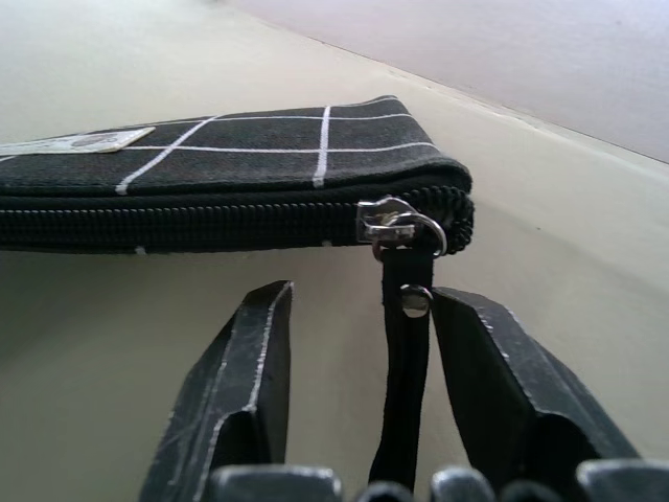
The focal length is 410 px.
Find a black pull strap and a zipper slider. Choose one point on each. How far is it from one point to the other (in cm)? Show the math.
Black pull strap: pixel (405, 266), depth ≈ 9.0 cm
Zipper slider: pixel (387, 222), depth ≈ 8.7 cm
Offset across the image ≈ 1.0 cm
Depth offset = 9.0 - 8.7 = 0.3 cm
Straight-line distance = sqrt(offset across the image^2 + depth offset^2) = sqrt(1.0^2 + 0.3^2) = 1.0 cm
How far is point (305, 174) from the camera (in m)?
0.096
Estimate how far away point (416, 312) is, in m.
0.090
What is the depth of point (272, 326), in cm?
7.5
